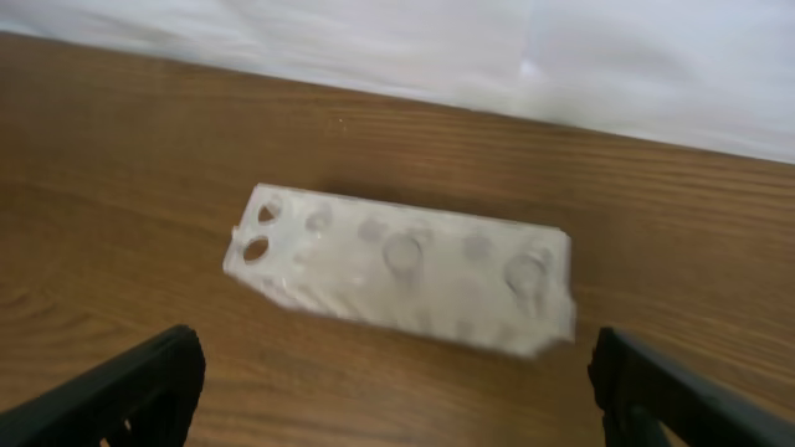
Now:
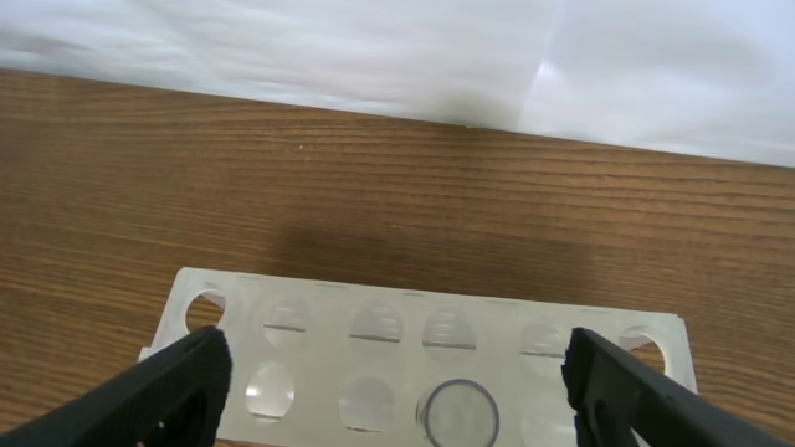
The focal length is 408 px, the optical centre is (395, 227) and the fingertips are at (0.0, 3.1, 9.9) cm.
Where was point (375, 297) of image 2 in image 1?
[376, 209]
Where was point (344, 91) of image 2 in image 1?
[377, 78]
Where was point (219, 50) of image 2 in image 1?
[282, 43]
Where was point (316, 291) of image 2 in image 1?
[338, 203]
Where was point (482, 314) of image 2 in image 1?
[440, 223]
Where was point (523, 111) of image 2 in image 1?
[514, 100]
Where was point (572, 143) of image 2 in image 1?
[553, 126]
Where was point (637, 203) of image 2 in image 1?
[599, 176]
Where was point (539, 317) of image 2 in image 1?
[475, 226]
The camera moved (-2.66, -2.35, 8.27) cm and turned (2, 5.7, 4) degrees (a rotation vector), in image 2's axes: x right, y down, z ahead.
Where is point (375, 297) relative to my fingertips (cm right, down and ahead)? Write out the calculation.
Match in image 1: (376, 209)
Lens distortion: small
Corrected for the turn = (376, 209) rotated by (-2, -5.7, -4) degrees = (334, 226)
Parallax in y = 226 − 297 = -71 px
Pixels from centre = 226 − 227 = -1 px
Depth = (focal length × move down − pixels from centre × move ahead) ÷ parallax = (408 × (-2.35) − (-1) × 8.27) ÷ (-71) = (-958.8 − (-8.27)) ÷ (-71) = -950.53 ÷ (-71) = 13.4 cm
Right of the camera = (x − centre x) × depth ÷ focal length = (375 − 395) × 13.4 ÷ 408 = -0.7 cm
Down from the camera = (y − centre y) × depth ÷ focal length = (297 − 227) × 13.4 ÷ 408 = 2.3 cm
Offset = (right, down, depth) − fingertips = (-0.7, 2.3, 13.4) − (0.0, 3.1, 9.9) = (-0.7, -0.8, 3.5) cm
Between the fingers? no
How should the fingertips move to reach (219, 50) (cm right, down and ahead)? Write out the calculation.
Match in image 1: (282, 43)
Lens distortion: small
Corrected for the turn = (282, 43) rotated by (-2, -5.7, -4) degrees = (226, 64)
Parallax in y = 64 − 50 = 14 px
Pixels from centre = 64 − 227 = -163 px
Depth = (focal length × move down − pixels from centre × move ahead) ÷ parallax = (408 × (-2.35) − (-163) × 8.27) ÷ 14 = (-958.8 − (-1348.01)) ÷ 14 = 389.21 ÷ 14 = 27.8 cm
Right of the camera ≈ -12.2 cm
Down from the camera ≈ -12.2 cm
Offset = (right, down, depth) − fingertips = (-12.2, -12.2, 27.8) − (0.0, 3.1, 9.9) = (-12.2, -15.3, 17.9) cm
Between the fingers? no
